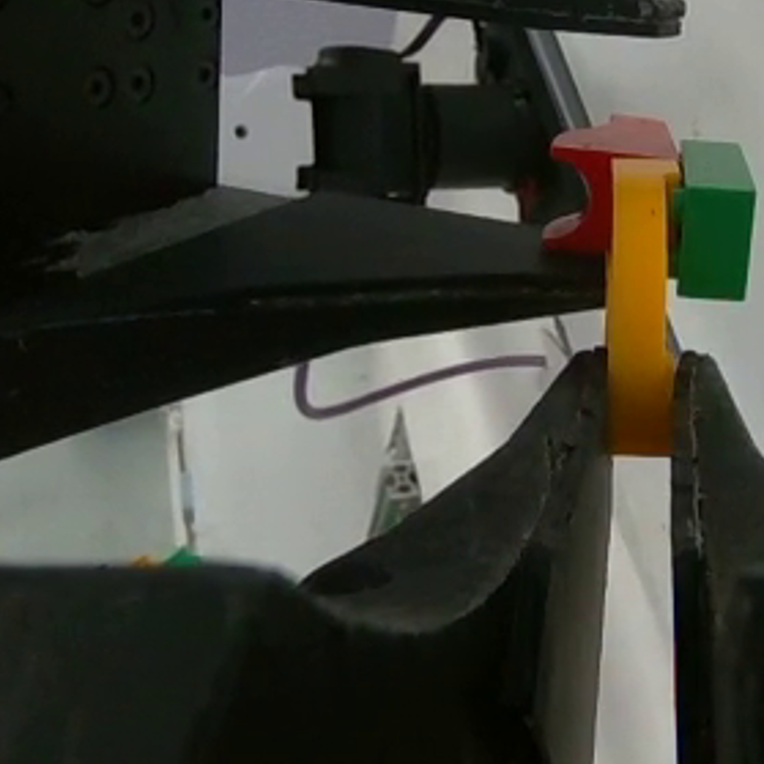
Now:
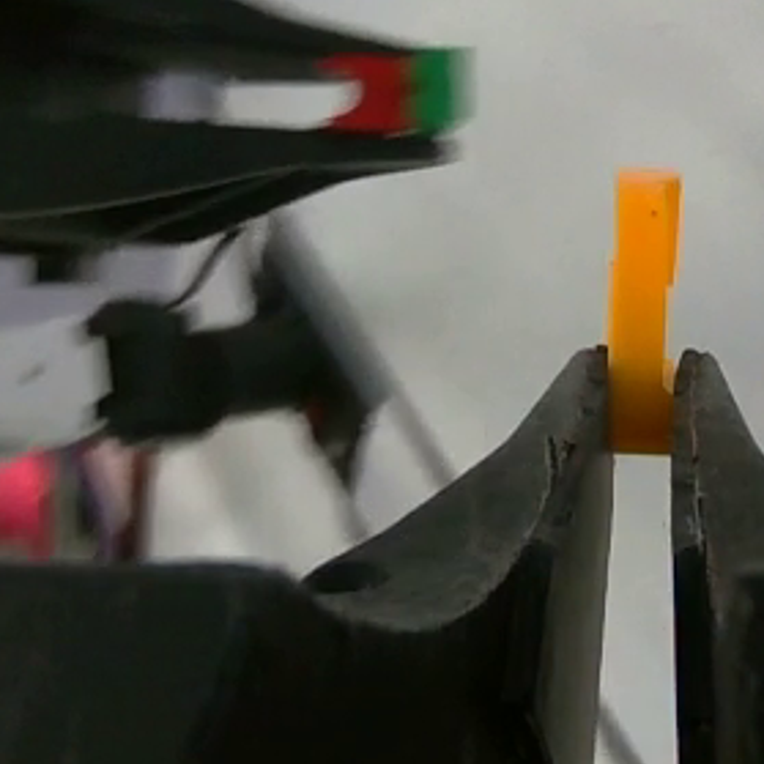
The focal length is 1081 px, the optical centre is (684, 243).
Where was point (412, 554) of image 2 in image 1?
on the gripper
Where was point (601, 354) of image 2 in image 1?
on the gripper
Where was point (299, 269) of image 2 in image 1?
[505, 40]
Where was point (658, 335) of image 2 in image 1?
moved
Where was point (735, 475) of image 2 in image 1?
on the gripper
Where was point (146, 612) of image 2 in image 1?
on the gripper
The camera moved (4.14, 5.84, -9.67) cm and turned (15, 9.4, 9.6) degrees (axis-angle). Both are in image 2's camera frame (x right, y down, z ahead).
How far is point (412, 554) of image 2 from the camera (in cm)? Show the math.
Same point in image 1: it moves with the camera, so can't triangulate
Depth ~ 8.0 cm
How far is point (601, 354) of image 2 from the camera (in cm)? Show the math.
Same point in image 1: it moves with the camera, so can't triangulate
Depth ~ 14.0 cm
